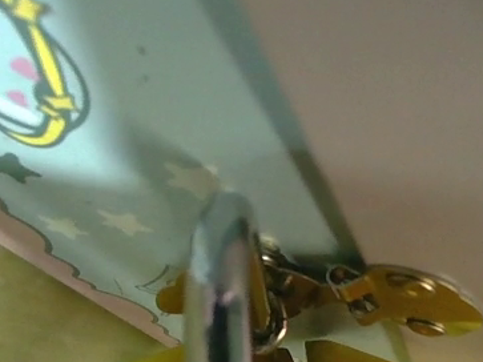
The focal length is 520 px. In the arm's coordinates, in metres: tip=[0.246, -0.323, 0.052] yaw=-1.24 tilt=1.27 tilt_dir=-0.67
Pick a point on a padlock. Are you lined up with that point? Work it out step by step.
Padlock: at (222, 316)
Spot straight below the gripper: (272, 332)
Offset right in the image ≈ -0.041 m
Offset up in the image ≈ 0.013 m
Image right, in the arm's axes = (cos(yaw), sin(yaw)) = (cos(-1.24), sin(-1.24)) = (0.325, -0.946)
Image up, in the arm's axes = (-sin(yaw), cos(yaw)) = (0.946, 0.325)
Move = offset right × image right + offset up × image up = -0.041 × (0.325, -0.946) + 0.013 × (0.946, 0.325) = (-0.001, 0.043) m
Goal = tip + move = (0.246, -0.323) + (-0.001, 0.043) = (0.245, -0.280) m
Length of the move = √((-0.001)² + 0.043²) = 0.043 m
Lined up (within 0.02 m)? 0.043 ≥ 0.02, so no
